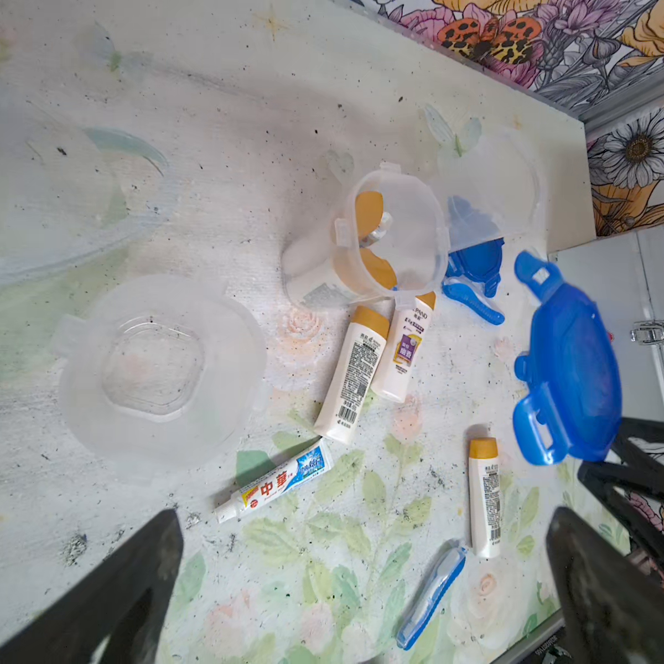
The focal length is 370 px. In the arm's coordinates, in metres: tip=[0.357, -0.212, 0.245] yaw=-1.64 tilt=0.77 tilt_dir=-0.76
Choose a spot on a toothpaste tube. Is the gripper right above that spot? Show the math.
Toothpaste tube: at (301, 468)
Going straight down, the gripper lands at: (211, 417)
Gap right in the image ≈ 0.072 m
Gap up in the image ≈ -0.045 m
Image right, in the arm's axes = (cos(yaw), sin(yaw)) = (cos(-1.64), sin(-1.64)) = (-0.069, -0.998)
Image up, in the arm's axes = (-sin(yaw), cos(yaw)) = (0.998, -0.069)
Move = gap right * image right + gap up * image up = 0.072 * (-0.069, -0.998) + (-0.045) * (0.998, -0.069) = (-0.050, -0.069) m
New position = tip + move = (0.357, -0.212) + (-0.050, -0.069) = (0.307, -0.281) m
Length of the move = sqrt((-0.050)^2 + (-0.069)^2) = 0.085 m
Lined up (within 0.02 m)? 0.085 >= 0.02, so no
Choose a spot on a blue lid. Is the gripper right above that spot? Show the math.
Blue lid: at (566, 367)
Going straight down, the gripper lands at: (211, 417)
Gap right in the image ≈ 0.128 m
Gap up in the image ≈ 0.037 m
Image right, in the arm's axes = (cos(yaw), sin(yaw)) = (cos(-1.64), sin(-1.64)) = (-0.069, -0.998)
Image up, in the arm's axes = (-sin(yaw), cos(yaw)) = (0.998, -0.069)
Move = gap right * image right + gap up * image up = 0.128 * (-0.069, -0.998) + 0.037 * (0.998, -0.069) = (0.028, -0.130) m
New position = tip + move = (0.357, -0.212) + (0.028, -0.130) = (0.385, -0.342) m
Length of the move = sqrt(0.028^2 + (-0.130)^2) = 0.133 m
Lined up (within 0.02 m)? 0.133 >= 0.02, so no
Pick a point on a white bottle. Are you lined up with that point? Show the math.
White bottle: at (367, 330)
Going straight down, the gripper lands at: (211, 417)
Gap right in the image ≈ 0.133 m
Gap up in the image ≈ 0.067 m
Image right, in the arm's axes = (cos(yaw), sin(yaw)) = (cos(-1.64), sin(-1.64)) = (-0.069, -0.998)
Image up, in the arm's axes = (-sin(yaw), cos(yaw)) = (0.998, -0.069)
Move = gap right * image right + gap up * image up = 0.133 * (-0.069, -0.998) + 0.067 * (0.998, -0.069) = (0.058, -0.137) m
New position = tip + move = (0.357, -0.212) + (0.058, -0.137) = (0.415, -0.349) m
Length of the move = sqrt(0.058^2 + (-0.137)^2) = 0.149 m
Lined up (within 0.02 m)? 0.149 >= 0.02, so no
